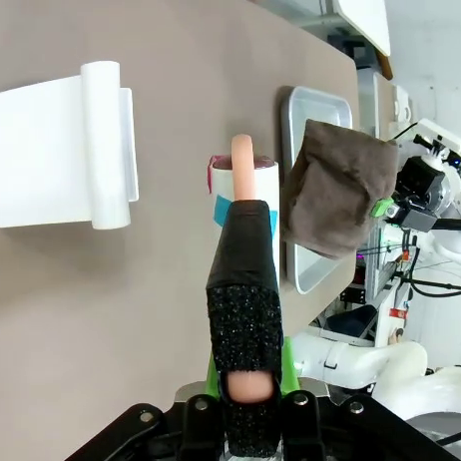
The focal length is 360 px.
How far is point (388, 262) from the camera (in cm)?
199.0
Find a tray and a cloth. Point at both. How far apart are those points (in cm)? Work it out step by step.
Tray: at (307, 268), depth ≈ 68.2 cm
Cloth: at (345, 170), depth ≈ 37.7 cm
Difference in the image plane ≈ 12.0 cm
Depth difference = 68.2 - 37.7 = 30.5 cm
Straight-line distance = √(difference in the image plane² + depth difference²) = √(12.0² + 30.5²) = 32.8 cm
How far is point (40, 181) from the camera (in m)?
0.23
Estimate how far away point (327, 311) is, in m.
2.27
